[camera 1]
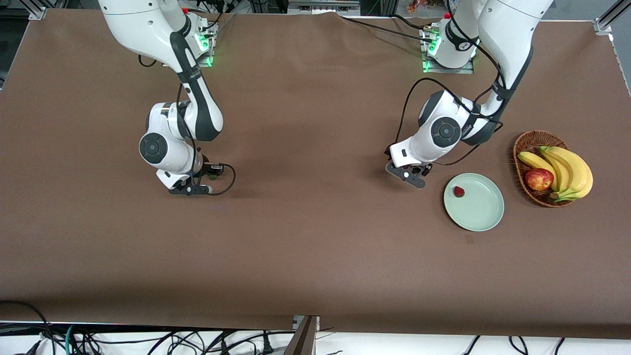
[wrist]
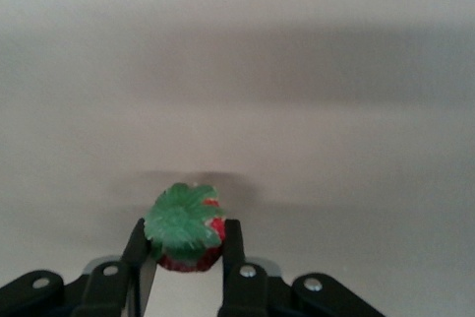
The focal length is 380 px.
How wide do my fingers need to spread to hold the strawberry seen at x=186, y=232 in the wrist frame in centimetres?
3.0 centimetres
